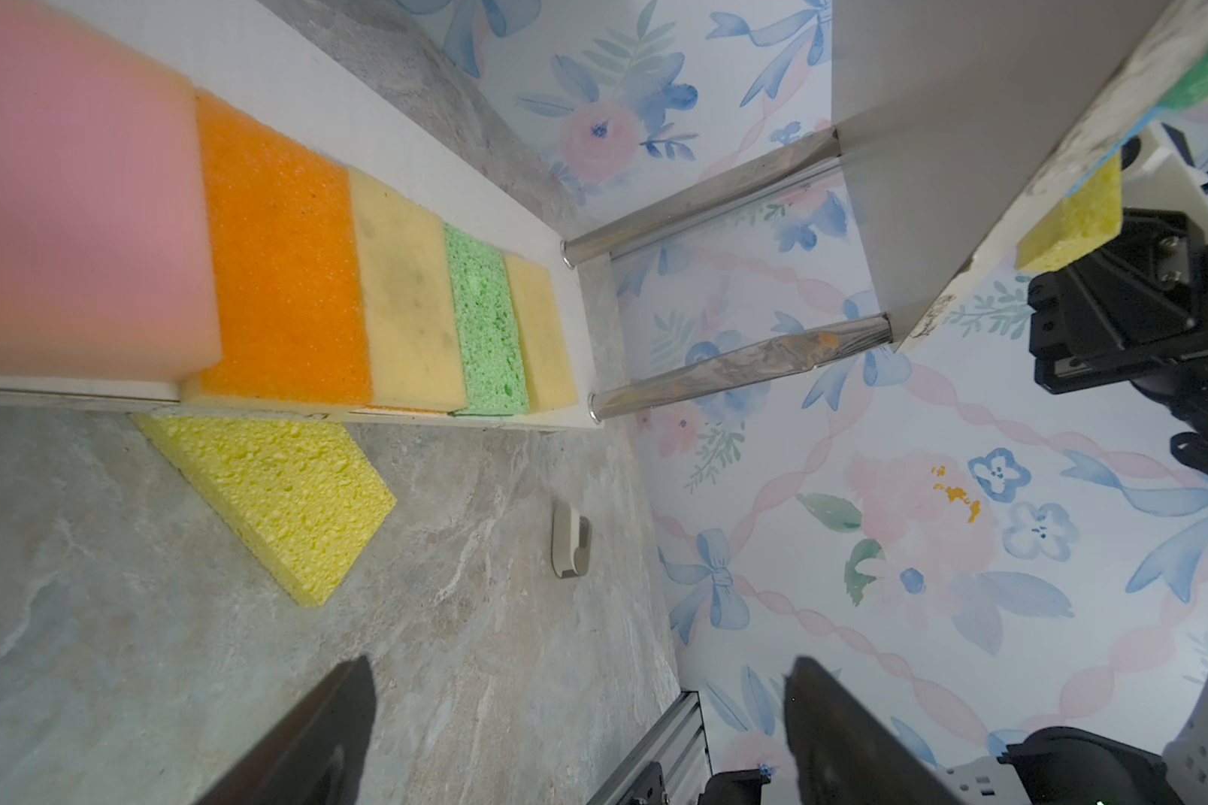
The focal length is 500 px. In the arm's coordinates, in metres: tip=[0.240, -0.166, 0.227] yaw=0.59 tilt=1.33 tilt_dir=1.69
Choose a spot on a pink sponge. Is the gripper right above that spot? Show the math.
Pink sponge: at (41, 266)
Going straight down, the gripper lands at: (57, 711)
Error right in the image: about -0.080 m
Error up in the image: about 0.091 m
Image right, in the arm's axes = (cos(yaw), sin(yaw)) = (cos(0.59), sin(0.59)) = (0.831, 0.556)
Image up, in the arm's axes = (-sin(yaw), cos(yaw)) = (-0.556, 0.831)
Move = error right * image right + error up * image up = -0.080 * (0.831, 0.556) + 0.091 * (-0.556, 0.831) = (-0.117, 0.031) m
Goal = tip + move = (0.240, -0.166) + (-0.117, 0.031) = (0.123, -0.135) m
Distance to move = sqrt((-0.117)^2 + 0.031^2) = 0.121 m
Lined up (within 0.02 m)? 0.121 >= 0.02, so no
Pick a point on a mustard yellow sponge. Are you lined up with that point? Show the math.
Mustard yellow sponge: at (1079, 225)
Going straight down, the gripper lands at: (57, 711)
Error right in the image: about 0.133 m
Error up in the image: about 0.161 m
Image right, in the arm's axes = (cos(yaw), sin(yaw)) = (cos(0.59), sin(0.59)) = (0.831, 0.556)
Image up, in the arm's axes = (-sin(yaw), cos(yaw)) = (-0.556, 0.831)
Move = error right * image right + error up * image up = 0.133 * (0.831, 0.556) + 0.161 * (-0.556, 0.831) = (0.021, 0.208) m
Goal = tip + move = (0.240, -0.166) + (0.021, 0.208) = (0.261, 0.042) m
Distance to move = sqrt(0.021^2 + 0.208^2) = 0.209 m
Lined up (within 0.02 m)? 0.209 >= 0.02, so no
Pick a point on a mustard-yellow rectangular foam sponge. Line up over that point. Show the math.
Mustard-yellow rectangular foam sponge: at (532, 292)
Going straight down, the gripper lands at: (57, 711)
Error right in the image: about 0.152 m
Error up in the image: about 0.277 m
Image right, in the arm's axes = (cos(yaw), sin(yaw)) = (cos(0.59), sin(0.59)) = (0.831, 0.556)
Image up, in the arm's axes = (-sin(yaw), cos(yaw)) = (-0.556, 0.831)
Move = error right * image right + error up * image up = 0.152 * (0.831, 0.556) + 0.277 * (-0.556, 0.831) = (-0.028, 0.315) m
Goal = tip + move = (0.240, -0.166) + (-0.028, 0.315) = (0.212, 0.149) m
Distance to move = sqrt((-0.028)^2 + 0.315^2) = 0.316 m
Already lined up (within 0.02 m)? 0.316 >= 0.02, so no
